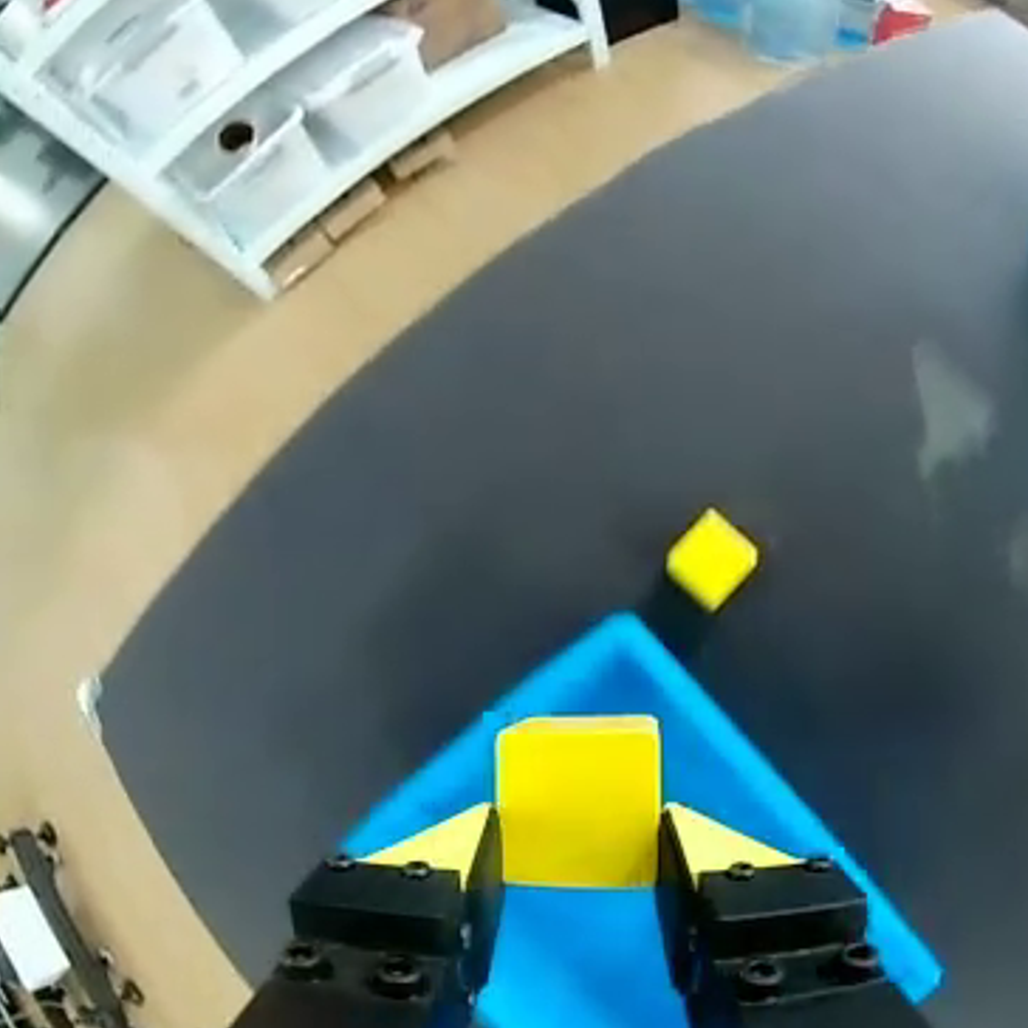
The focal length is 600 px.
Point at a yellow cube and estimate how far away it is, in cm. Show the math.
Position in the image: (710, 560)
Edge pixels: (686, 588), (737, 532)
Size in pixels = √((737 - 686)² + (588 - 532)²) = 76 px
Physical size ≈ 3.5 cm
Distance = focal length · physical size / size in pixels = 600 · 3.5 / 76 = 27.6 cm
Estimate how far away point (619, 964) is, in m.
0.273
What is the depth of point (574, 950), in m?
0.278
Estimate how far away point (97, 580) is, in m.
1.247
